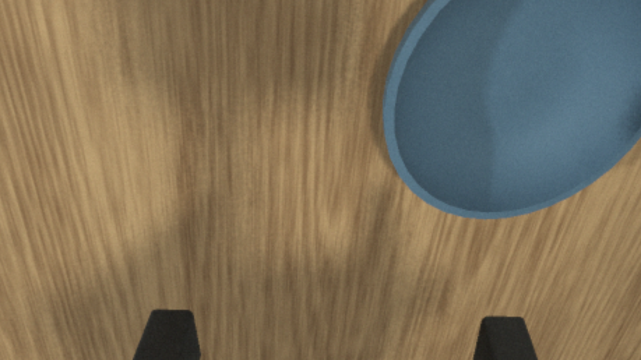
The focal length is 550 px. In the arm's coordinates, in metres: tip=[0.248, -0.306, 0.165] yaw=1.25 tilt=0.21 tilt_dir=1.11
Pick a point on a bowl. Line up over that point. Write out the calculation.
Bowl: at (531, 73)
Spot straight below the gripper: (277, 90)
Error right in the picture ≈ 0.083 m
Error up in the picture ≈ 0.001 m
Picture right, in the arm's axes = (cos(yaw), sin(yaw)) = (cos(1.25), sin(1.25)) = (0.315, 0.949)
Picture up, in the arm's axes = (-sin(yaw), cos(yaw)) = (-0.949, 0.315)
Move = error right * picture right + error up * picture up = 0.083 * (0.315, 0.949) + 0.001 * (-0.949, 0.315) = (0.025, 0.079) m
Goal = tip + move = (0.248, -0.306) + (0.025, 0.079) = (0.273, -0.227) m
Distance to move = sqrt(0.025^2 + 0.079^2) = 0.083 m
Already lined up (within 0.02 m)? 0.083 >= 0.02, so no
